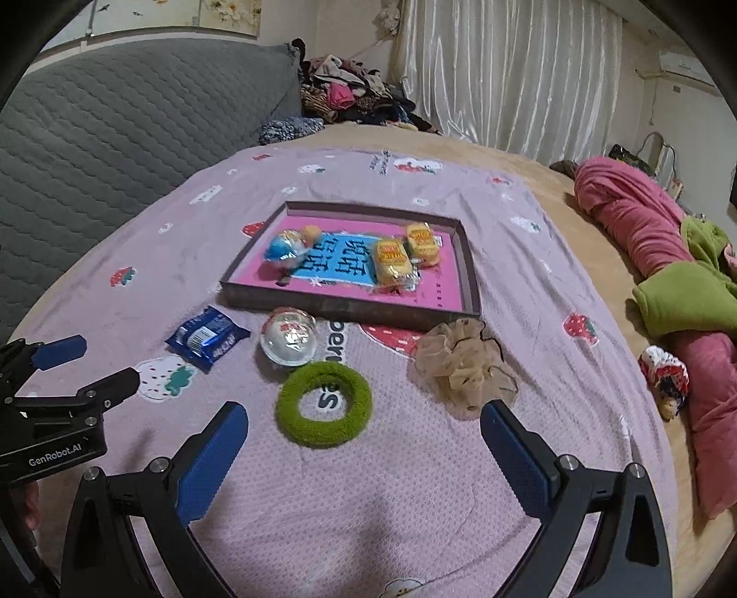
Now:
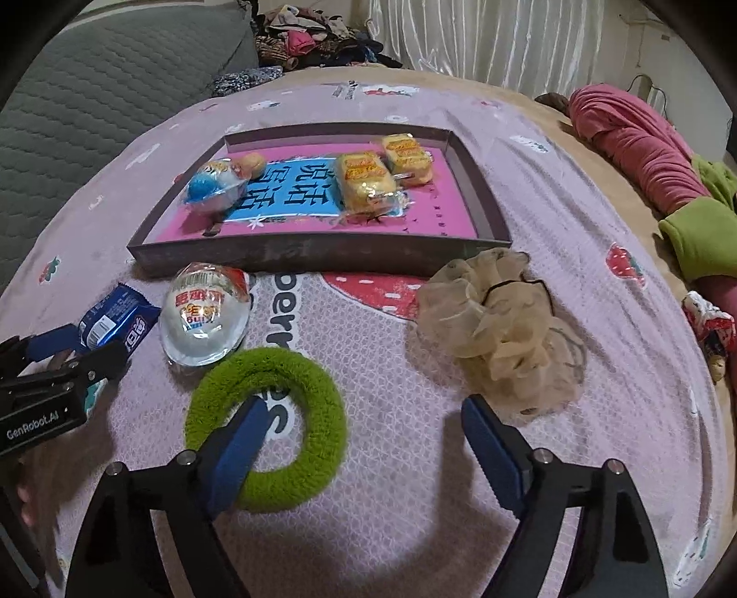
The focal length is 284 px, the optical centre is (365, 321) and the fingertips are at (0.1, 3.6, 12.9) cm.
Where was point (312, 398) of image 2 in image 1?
[356, 387]
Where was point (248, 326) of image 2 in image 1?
[313, 350]
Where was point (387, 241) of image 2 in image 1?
[403, 308]
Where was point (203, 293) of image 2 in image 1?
[298, 326]
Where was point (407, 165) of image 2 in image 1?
[421, 252]
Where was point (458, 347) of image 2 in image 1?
[434, 370]
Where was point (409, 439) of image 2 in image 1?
[404, 416]
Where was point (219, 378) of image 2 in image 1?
[303, 374]
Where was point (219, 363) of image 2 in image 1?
[303, 366]
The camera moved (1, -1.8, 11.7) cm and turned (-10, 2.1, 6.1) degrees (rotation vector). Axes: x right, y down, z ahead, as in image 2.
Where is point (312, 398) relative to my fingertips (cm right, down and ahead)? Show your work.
Same point in image 1: (356, 387)
Lens distortion: small
With the camera's turn undone = (356, 387) rotated by (10, -2.1, -6.1) degrees = (350, 338)
Shift in y = 338 - 398 = -60 px
Pixels from centre = 338 - 321 = 17 px
Depth = (focal length · move down - pixels from centre · move ahead) / shift = (284 · (-1.8) - 17 · 11.7) / (-60) = (-511.2 - 198.9) / (-60) = -710.1 / (-60) = 11.8 cm
Right of the camera = (x - centre x) · depth / focal length = (312 - 365) · 11.8 / 284 = -2.2 cm
Down from the camera = (y - centre y) · depth / focal length = (398 - 321) · 11.8 / 284 = 3.2 cm
Offset = (right, down, depth) - fingertips = (-2.2, 3.2, 11.8) - (0.1, 3.6, 12.9) = (-2.3, -0.4, -1.1) cm
Is that point where the fingertips would close? maybe
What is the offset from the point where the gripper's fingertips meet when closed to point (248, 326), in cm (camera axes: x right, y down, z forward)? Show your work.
Same point in image 1: (313, 350)
Lens distortion: too large to triangulate
Estimated depth ≈ 16.4 cm
Right of the camera ≈ -7.2 cm
Down from the camera ≈ 0.3 cm
Offset = (right, down, depth) - fingertips = (-7.2, 0.3, 16.4) - (0.1, 3.6, 12.9) = (-7.3, -3.3, 3.5) cm
Is that point where the fingertips would close? no
